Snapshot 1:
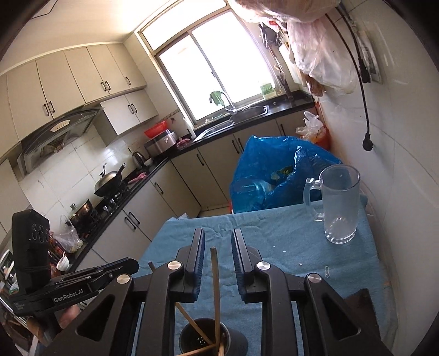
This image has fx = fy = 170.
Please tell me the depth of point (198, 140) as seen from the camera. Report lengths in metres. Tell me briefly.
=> 1.52 m from the camera.
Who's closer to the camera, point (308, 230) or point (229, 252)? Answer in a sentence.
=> Point (308, 230) is closer to the camera.
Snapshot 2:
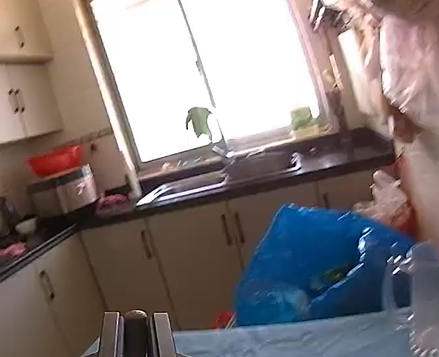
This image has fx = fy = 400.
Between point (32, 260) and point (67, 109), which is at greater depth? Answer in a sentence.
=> Point (67, 109) is the farther one.
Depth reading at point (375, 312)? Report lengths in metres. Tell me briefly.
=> Roughly 0.68 m.
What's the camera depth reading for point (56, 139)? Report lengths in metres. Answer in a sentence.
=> It's 2.30 m away.
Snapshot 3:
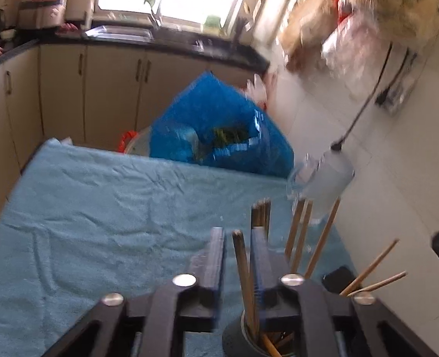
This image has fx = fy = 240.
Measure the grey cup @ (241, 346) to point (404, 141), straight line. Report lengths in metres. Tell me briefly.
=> About 0.56 m apart.
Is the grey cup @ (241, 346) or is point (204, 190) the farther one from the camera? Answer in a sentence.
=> I think point (204, 190).
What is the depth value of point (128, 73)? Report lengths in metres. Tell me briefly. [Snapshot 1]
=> 1.48 m, roughly.
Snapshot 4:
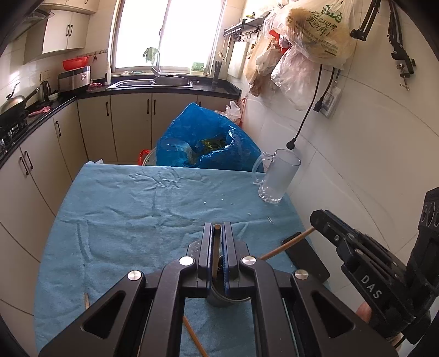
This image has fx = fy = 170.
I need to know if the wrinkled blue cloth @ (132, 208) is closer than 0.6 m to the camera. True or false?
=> True.
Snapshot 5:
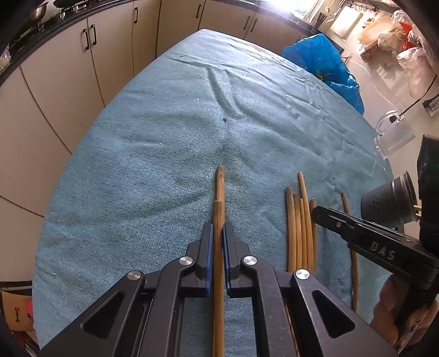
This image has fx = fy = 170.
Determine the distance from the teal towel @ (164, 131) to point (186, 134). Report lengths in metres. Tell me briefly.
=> About 0.02 m apart.
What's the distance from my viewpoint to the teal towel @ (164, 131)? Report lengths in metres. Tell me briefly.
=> Somewhere near 0.15 m.
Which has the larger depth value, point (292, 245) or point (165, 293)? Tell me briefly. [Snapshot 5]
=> point (292, 245)
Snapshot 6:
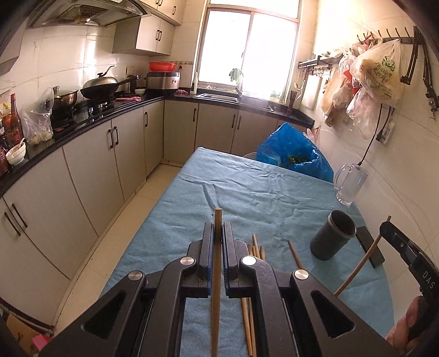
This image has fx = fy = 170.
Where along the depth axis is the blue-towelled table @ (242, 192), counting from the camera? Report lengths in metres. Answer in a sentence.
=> It's about 0.48 m away.
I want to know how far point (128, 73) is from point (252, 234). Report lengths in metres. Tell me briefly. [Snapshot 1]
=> Just about 2.19 m.
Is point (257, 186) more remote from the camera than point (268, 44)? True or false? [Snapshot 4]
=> False.
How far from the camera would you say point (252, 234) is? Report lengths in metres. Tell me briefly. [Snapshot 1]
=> Depth: 0.43 m.
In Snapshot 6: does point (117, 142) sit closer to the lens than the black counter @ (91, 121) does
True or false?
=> False.
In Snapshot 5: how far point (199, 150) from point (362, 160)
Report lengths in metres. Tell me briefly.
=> 0.34 m or so.
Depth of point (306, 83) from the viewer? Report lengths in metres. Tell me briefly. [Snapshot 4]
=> Roughly 0.49 m from the viewpoint.
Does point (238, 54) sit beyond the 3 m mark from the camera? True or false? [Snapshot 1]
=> False.
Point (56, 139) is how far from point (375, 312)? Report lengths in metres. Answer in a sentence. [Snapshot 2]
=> It comes to 2.13 m.
